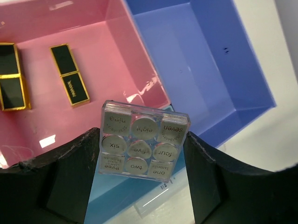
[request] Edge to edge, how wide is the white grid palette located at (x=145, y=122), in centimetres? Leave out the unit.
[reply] 6.3
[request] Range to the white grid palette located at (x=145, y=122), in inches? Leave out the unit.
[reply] 5.2
